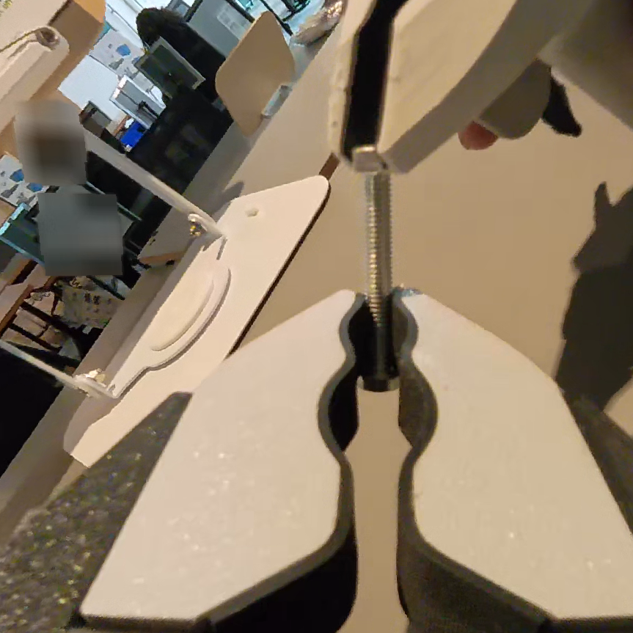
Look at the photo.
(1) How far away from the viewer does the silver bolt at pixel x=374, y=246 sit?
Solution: 0.117 m
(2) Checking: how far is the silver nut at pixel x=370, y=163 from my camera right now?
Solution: 0.108 m
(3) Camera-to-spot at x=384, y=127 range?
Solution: 0.101 m
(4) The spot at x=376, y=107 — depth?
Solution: 0.112 m
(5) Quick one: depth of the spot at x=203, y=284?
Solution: 0.407 m
